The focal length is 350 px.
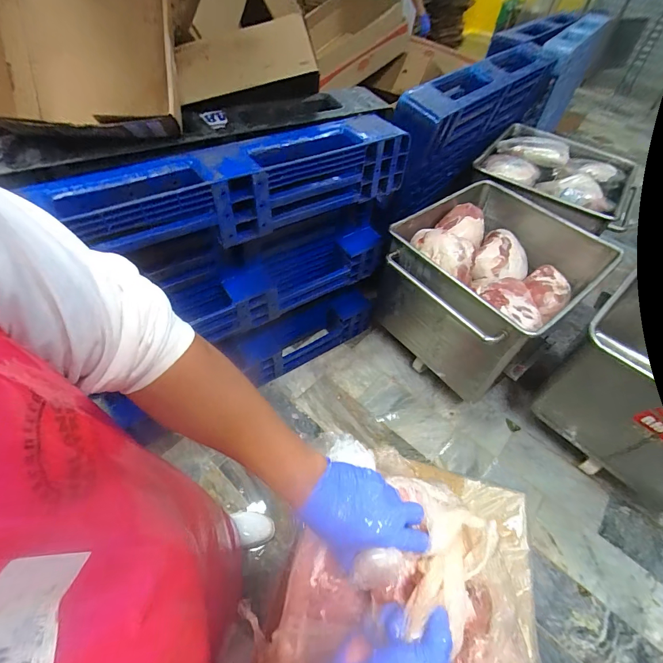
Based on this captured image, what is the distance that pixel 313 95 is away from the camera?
1.106m

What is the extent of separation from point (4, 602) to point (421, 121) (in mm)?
1331

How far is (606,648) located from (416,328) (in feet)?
3.708

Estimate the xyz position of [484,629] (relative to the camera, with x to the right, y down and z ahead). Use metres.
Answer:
(0.171, 0.334, 0.396)

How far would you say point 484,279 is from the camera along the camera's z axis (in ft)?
4.462

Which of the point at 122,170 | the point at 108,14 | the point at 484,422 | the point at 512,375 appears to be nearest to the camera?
the point at 122,170

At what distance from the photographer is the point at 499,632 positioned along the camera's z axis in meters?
0.407

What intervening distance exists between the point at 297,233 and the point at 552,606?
1.473 meters

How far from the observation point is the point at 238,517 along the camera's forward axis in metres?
1.229

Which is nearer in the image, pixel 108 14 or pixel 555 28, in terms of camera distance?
pixel 108 14

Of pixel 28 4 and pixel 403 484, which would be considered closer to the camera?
pixel 403 484

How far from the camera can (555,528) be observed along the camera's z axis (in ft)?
4.106

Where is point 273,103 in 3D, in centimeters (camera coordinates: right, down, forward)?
(-17.5, -68.9, 107.0)

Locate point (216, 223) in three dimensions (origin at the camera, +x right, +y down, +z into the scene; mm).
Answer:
(-297, -280, 914)

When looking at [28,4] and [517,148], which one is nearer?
[28,4]

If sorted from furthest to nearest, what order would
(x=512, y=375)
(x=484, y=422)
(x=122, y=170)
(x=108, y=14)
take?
(x=484, y=422) > (x=512, y=375) > (x=108, y=14) > (x=122, y=170)

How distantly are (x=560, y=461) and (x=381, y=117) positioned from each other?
56.04 inches

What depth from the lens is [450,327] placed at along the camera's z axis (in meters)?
1.253

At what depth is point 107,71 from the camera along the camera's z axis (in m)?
1.083

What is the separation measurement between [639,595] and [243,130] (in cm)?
186.7

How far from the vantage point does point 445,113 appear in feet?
3.746

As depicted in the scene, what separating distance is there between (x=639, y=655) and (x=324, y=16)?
8.018ft

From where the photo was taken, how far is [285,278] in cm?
130.0
